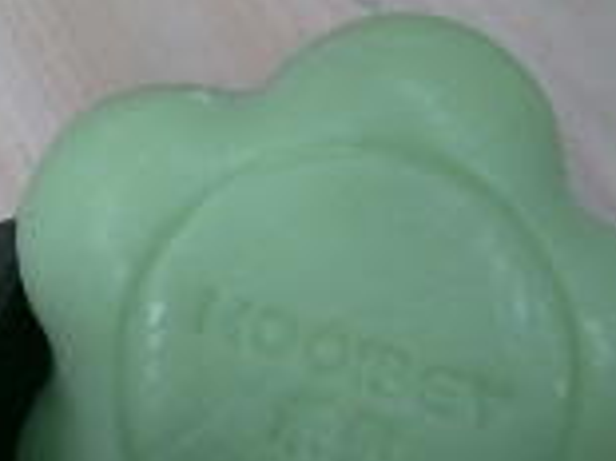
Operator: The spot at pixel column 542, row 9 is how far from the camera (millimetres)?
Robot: 151 millimetres
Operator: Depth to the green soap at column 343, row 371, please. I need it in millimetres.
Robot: 69 millimetres
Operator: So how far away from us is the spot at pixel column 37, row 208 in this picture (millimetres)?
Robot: 74 millimetres
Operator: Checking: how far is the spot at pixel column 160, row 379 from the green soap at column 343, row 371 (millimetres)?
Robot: 15 millimetres
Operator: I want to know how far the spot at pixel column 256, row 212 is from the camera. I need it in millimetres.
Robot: 69 millimetres
